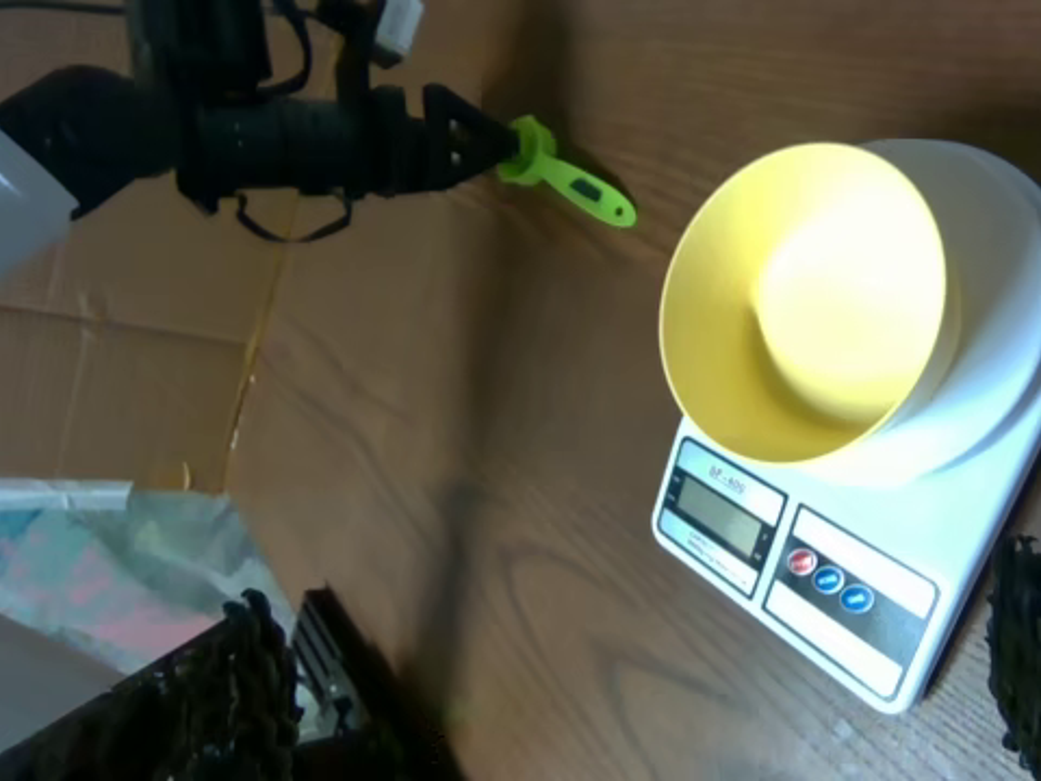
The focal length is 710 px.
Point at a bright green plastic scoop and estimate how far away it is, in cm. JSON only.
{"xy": [536, 165], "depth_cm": 48.1}
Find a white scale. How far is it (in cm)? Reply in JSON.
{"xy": [849, 560], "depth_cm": 29.3}
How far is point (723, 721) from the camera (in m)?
0.35
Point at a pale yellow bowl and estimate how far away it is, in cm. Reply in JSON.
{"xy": [805, 311], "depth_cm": 29.8}
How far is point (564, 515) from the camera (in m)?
0.45
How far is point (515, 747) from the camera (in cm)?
45.8
